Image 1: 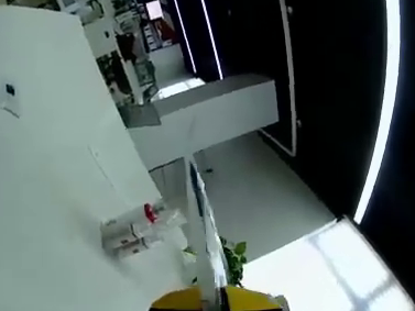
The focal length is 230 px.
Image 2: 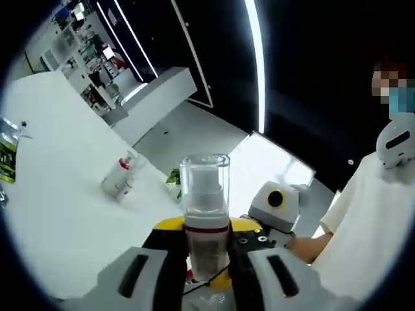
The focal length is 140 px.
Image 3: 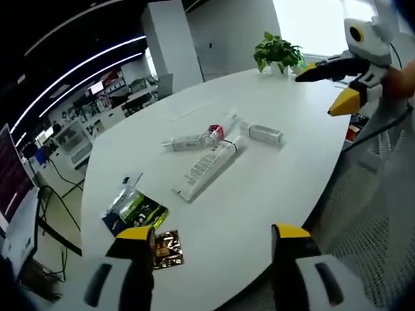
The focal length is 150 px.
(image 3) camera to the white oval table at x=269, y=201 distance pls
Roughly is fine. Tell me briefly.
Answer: About 22 centimeters from the camera.
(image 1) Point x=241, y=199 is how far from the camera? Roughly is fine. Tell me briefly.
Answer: About 331 centimeters from the camera.
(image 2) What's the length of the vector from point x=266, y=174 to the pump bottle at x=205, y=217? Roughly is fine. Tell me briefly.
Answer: Roughly 270 centimeters in a straight line.
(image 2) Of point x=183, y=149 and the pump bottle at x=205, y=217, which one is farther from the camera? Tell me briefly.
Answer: I think point x=183, y=149.
